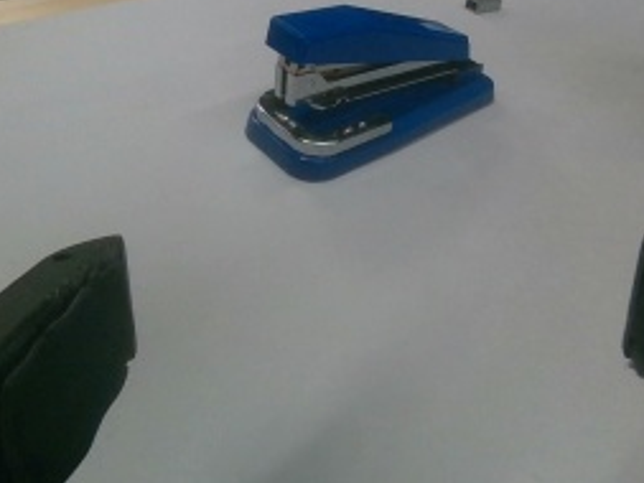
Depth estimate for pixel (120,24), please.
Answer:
About 13.3 in.
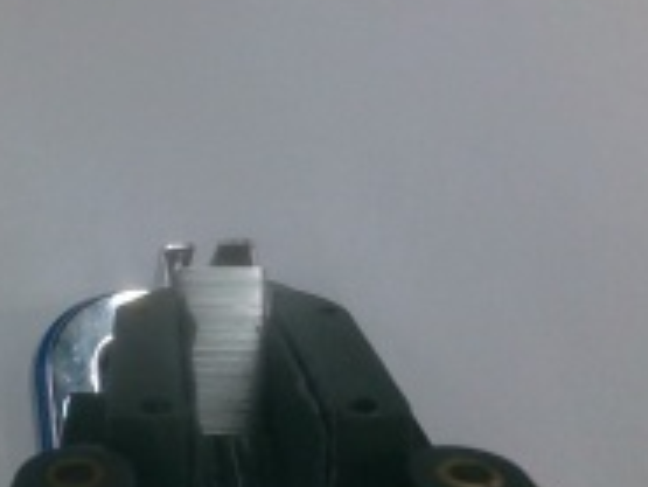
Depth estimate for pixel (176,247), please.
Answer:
About 6.1 in.
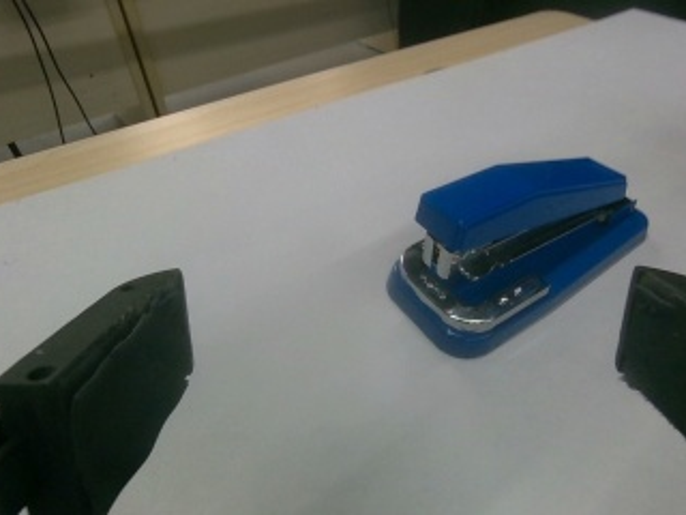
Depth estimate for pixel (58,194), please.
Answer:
About 11.0 in.
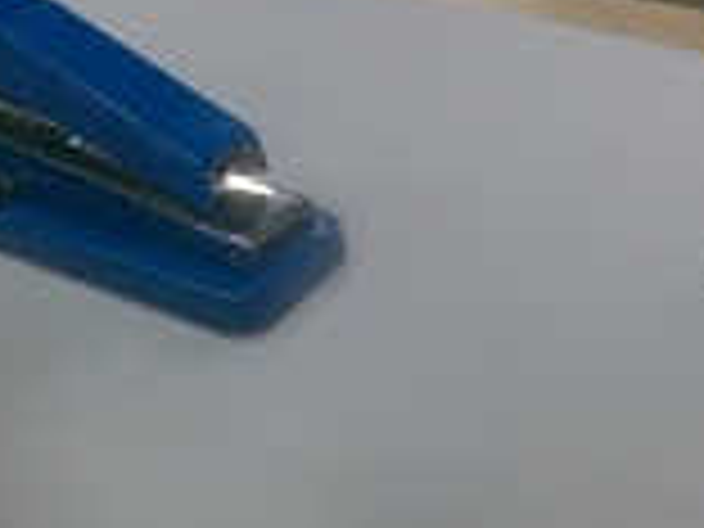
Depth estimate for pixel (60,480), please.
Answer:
About 7.8 in.
